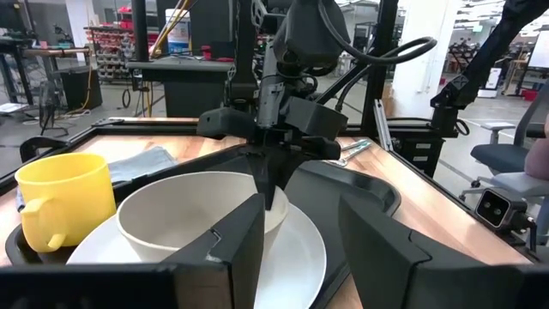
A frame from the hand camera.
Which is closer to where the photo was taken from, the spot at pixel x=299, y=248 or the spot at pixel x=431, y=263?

The spot at pixel x=431, y=263

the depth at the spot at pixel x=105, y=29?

Approx. 4290 mm

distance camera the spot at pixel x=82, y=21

Approx. 4408 mm

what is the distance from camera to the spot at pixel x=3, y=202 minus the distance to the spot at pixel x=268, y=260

Approx. 110 mm

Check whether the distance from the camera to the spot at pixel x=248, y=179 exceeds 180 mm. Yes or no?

Yes

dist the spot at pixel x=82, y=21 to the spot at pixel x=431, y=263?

Approx. 5799 mm

